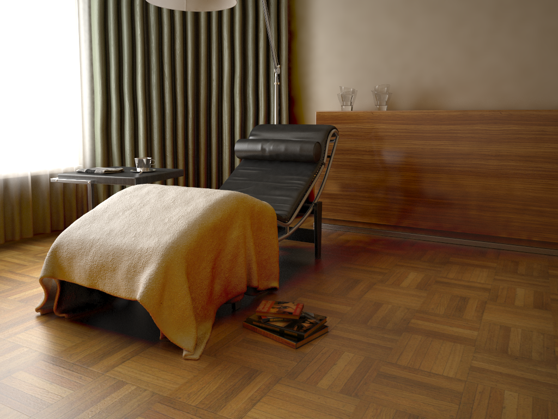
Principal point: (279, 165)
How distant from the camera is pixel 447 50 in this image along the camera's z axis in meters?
3.58

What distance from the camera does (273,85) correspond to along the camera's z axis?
395 centimetres

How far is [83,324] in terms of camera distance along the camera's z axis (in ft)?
6.36

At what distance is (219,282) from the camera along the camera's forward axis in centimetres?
199

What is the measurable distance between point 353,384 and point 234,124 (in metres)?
2.73

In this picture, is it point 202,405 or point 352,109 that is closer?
point 202,405

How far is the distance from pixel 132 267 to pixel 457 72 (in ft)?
9.19

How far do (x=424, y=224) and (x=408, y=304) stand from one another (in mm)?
1244

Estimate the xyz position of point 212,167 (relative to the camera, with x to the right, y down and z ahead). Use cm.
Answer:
(-54, 1, 395)

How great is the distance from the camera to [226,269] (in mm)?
2002

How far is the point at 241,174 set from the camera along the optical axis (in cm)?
303

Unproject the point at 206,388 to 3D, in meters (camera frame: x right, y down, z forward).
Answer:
(-0.22, 0.68, 1.48)

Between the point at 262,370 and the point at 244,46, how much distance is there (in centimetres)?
287

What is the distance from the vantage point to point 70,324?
194 centimetres

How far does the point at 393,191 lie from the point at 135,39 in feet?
7.27

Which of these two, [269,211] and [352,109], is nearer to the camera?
[269,211]

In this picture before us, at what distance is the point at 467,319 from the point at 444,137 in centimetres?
150

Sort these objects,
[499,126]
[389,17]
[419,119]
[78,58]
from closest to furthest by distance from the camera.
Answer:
[499,126] → [419,119] → [78,58] → [389,17]

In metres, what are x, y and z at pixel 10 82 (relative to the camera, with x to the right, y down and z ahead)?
(-1.70, -0.53, 3.04)

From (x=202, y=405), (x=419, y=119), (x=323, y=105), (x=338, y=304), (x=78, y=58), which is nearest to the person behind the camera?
(x=202, y=405)

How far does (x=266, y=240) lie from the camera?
229cm

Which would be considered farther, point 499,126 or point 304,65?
point 304,65

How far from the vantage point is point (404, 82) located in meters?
3.75
